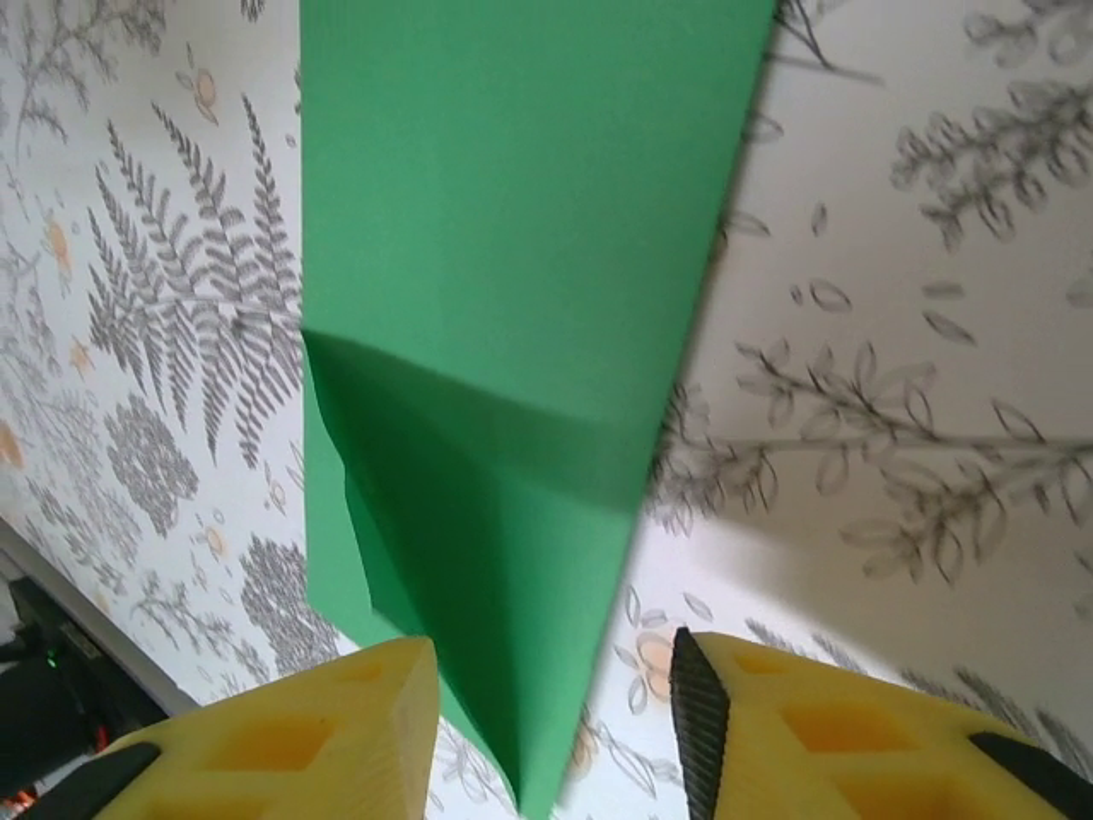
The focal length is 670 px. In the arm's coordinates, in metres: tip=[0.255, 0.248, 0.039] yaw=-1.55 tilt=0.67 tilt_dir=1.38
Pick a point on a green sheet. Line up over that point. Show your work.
Green sheet: at (518, 163)
Going straight down, the gripper lands at: (659, 574)
Error right in the image ~ -0.027 m
Error up in the image ~ 0.068 m
Image right, in the arm's axes = (cos(yaw), sin(yaw)) = (cos(-1.55), sin(-1.55)) = (0.021, -1.000)
Image up, in the arm's axes = (-sin(yaw), cos(yaw)) = (1.000, 0.021)
Move = error right * image right + error up * image up = -0.027 * (0.021, -1.000) + 0.068 * (1.000, 0.021) = (0.067, 0.028) m
Target = tip + move = (0.255, 0.248) + (0.067, 0.028) = (0.322, 0.276) m
Distance to move = sqrt(0.067**2 + 0.028**2) = 0.073 m
Lined up already (within 0.02 m)? 0.073 >= 0.02, so no
